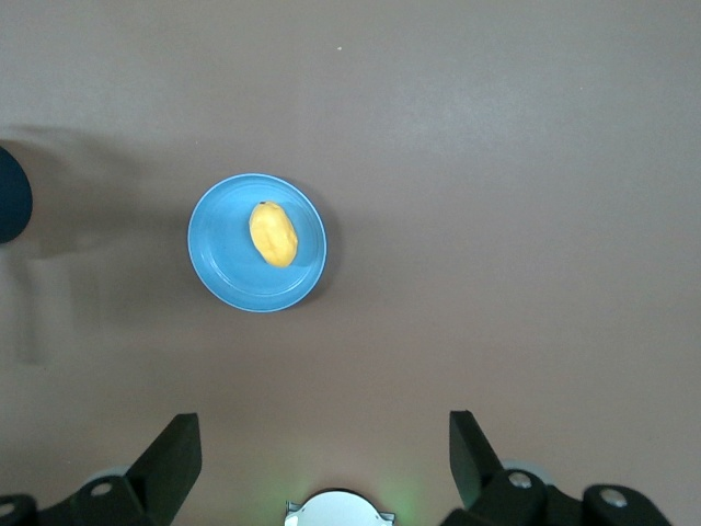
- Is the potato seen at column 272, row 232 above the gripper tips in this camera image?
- yep
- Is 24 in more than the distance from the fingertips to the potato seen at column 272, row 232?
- yep
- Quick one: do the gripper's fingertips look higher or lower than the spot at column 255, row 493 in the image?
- higher
